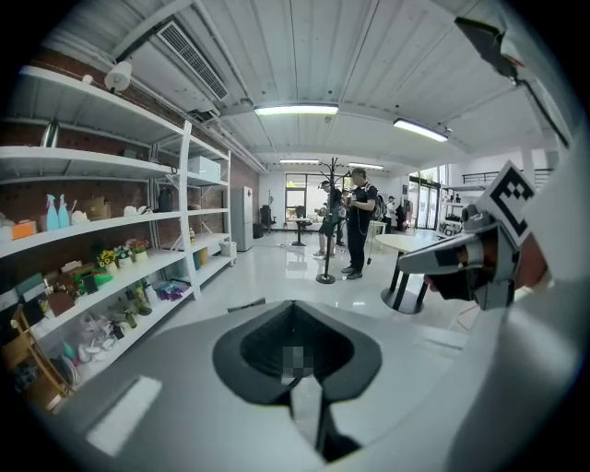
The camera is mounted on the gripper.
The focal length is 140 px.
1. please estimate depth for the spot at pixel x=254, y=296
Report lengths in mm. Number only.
1467
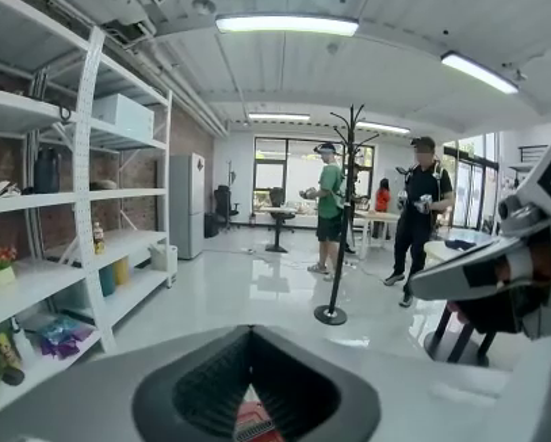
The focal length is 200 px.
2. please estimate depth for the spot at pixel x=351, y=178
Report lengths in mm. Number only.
1407
